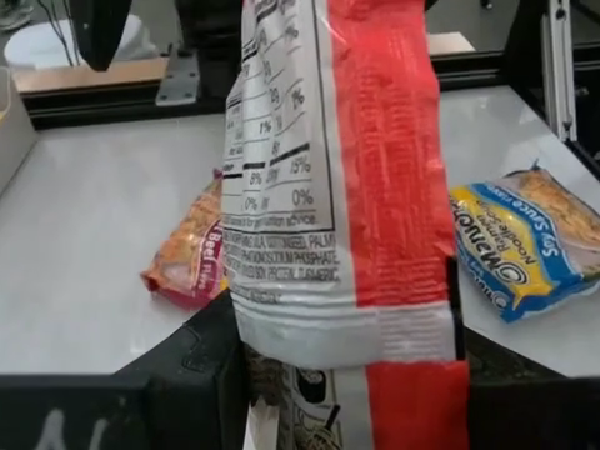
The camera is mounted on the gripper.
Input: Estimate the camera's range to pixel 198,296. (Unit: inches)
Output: 11.2 in.
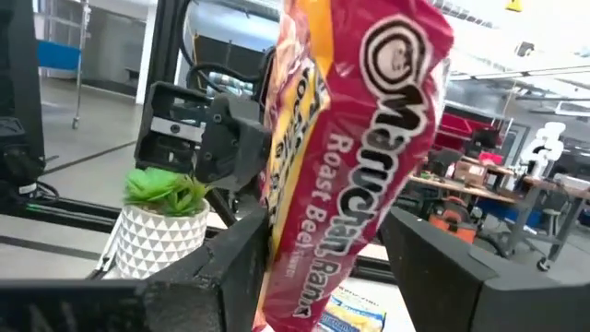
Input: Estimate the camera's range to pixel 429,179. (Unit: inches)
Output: 122.7 in.
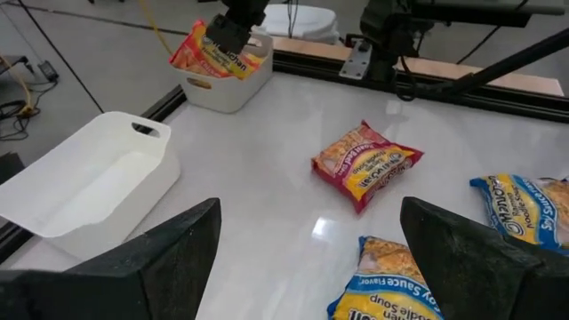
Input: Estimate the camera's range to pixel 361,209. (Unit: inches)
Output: 15.2 in.
